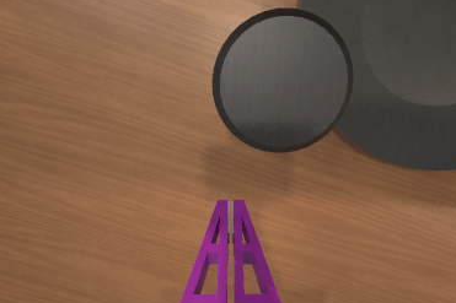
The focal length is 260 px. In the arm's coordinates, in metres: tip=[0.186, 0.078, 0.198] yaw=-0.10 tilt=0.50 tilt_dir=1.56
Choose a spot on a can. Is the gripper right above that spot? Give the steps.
Can: pixel (283, 80)
Spot straight below the gripper: (236, 143)
Error right in the image: about 0.023 m
Error up in the image: about 0.059 m
Image right, in the arm's axes = (cos(yaw), sin(yaw)) = (cos(-0.10), sin(-0.10)) = (0.995, -0.100)
Image up, in the arm's axes = (-sin(yaw), cos(yaw)) = (0.100, 0.995)
Move = error right * image right + error up * image up = 0.023 * (0.995, -0.100) + 0.059 * (0.100, 0.995) = (0.029, 0.056) m
Target = tip + move = (0.186, 0.078) + (0.029, 0.056) = (0.215, 0.134) m
Length of the move = sqrt(0.029^2 + 0.056^2) = 0.063 m
Lined up (within 0.02 m)? 0.063 >= 0.02, so no
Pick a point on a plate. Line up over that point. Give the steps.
Plate: pixel (438, 33)
Spot straight below the gripper: (236, 143)
Error right in the image: about 0.167 m
Error up in the image: about 0.097 m
Image right, in the arm's axes = (cos(yaw), sin(yaw)) = (cos(-0.10), sin(-0.10)) = (0.995, -0.100)
Image up, in the arm's axes = (-sin(yaw), cos(yaw)) = (0.100, 0.995)
Move = error right * image right + error up * image up = 0.167 * (0.995, -0.100) + 0.097 * (0.100, 0.995) = (0.176, 0.080) m
Target = tip + move = (0.186, 0.078) + (0.176, 0.080) = (0.362, 0.158) m
Length of the move = sqrt(0.176^2 + 0.080^2) = 0.193 m
Lined up to begin with (within 0.02 m)? 0.193 >= 0.02, so no
